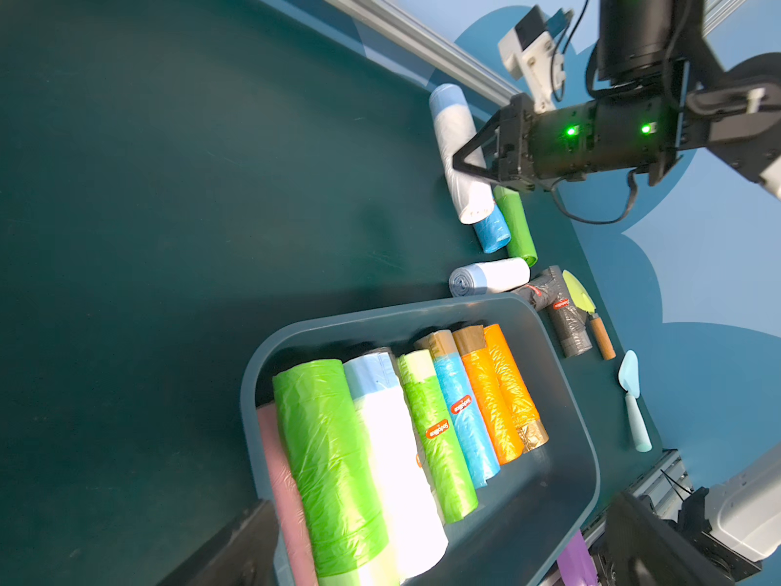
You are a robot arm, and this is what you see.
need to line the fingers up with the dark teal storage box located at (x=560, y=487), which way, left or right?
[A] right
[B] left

[A] right

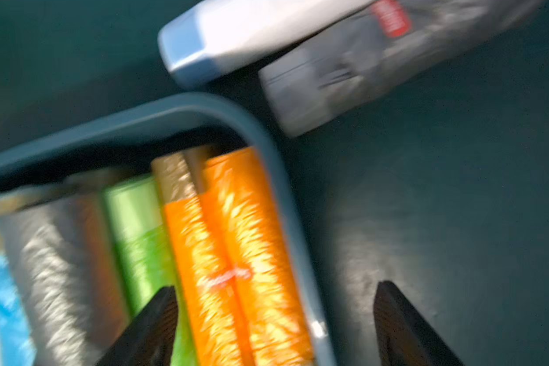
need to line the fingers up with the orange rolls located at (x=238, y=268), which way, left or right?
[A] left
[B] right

[A] left

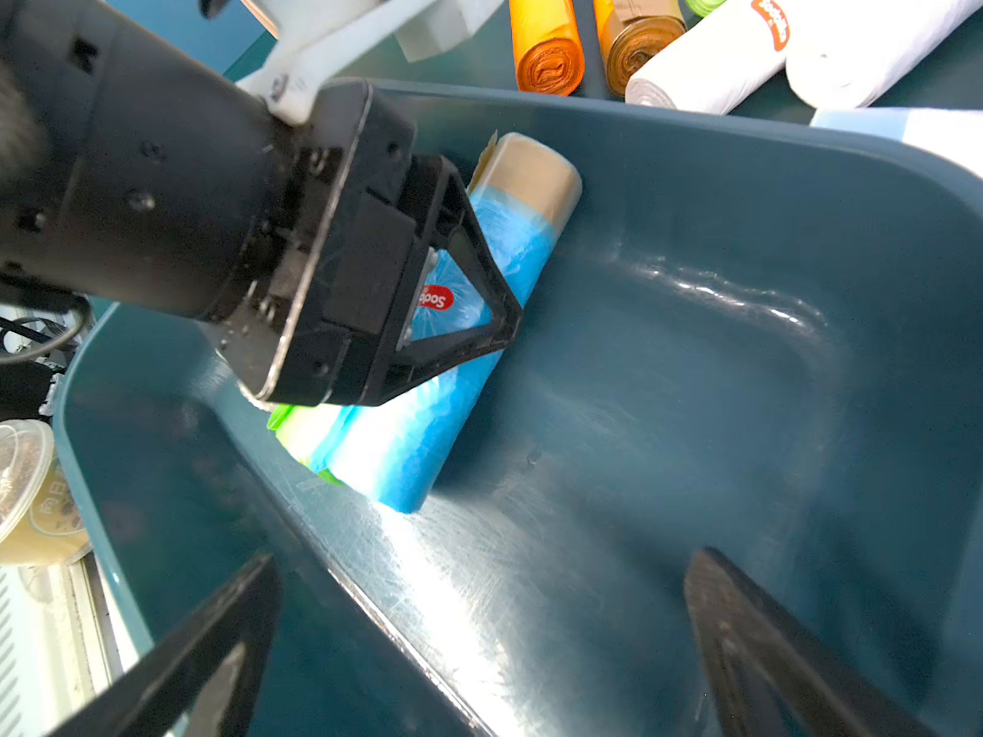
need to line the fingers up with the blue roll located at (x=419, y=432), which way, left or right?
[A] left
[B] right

[A] left

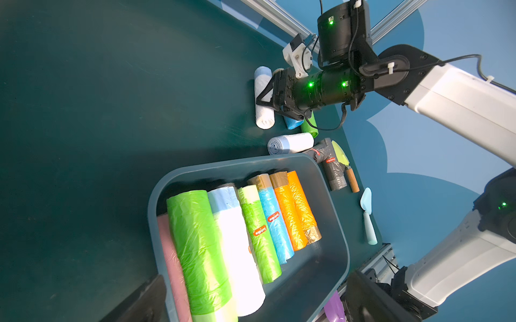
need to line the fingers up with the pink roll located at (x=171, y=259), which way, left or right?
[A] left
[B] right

[A] left

